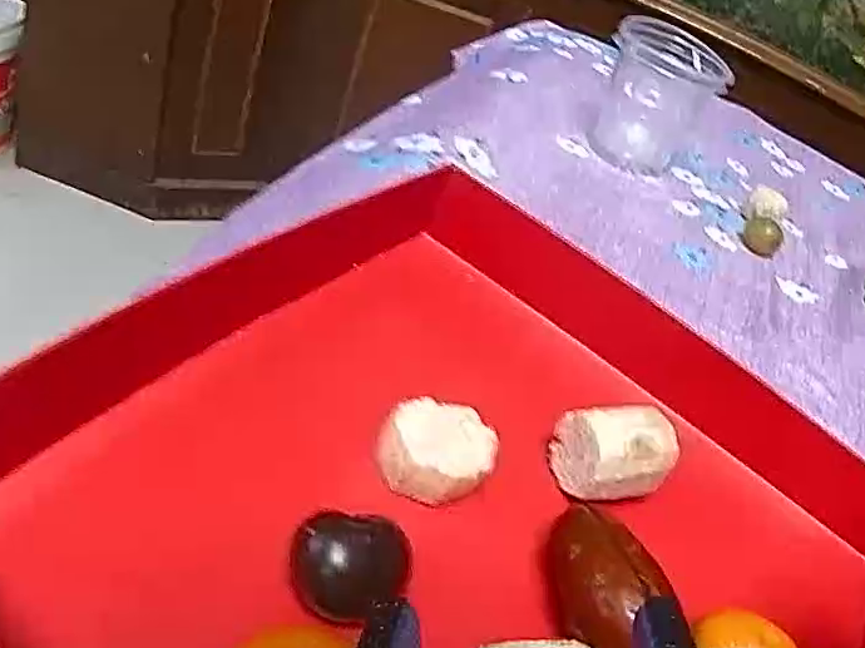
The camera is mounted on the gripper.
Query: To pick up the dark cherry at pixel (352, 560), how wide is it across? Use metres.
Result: Around 0.028 metres, I'd say.
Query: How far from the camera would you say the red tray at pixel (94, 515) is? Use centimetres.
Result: 16.7 centimetres or so.
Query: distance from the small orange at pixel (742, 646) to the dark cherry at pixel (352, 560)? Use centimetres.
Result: They're about 10.0 centimetres apart.
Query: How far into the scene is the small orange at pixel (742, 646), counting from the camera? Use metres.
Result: About 0.187 metres.
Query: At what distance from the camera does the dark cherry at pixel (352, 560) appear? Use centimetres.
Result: It's 16.9 centimetres away.
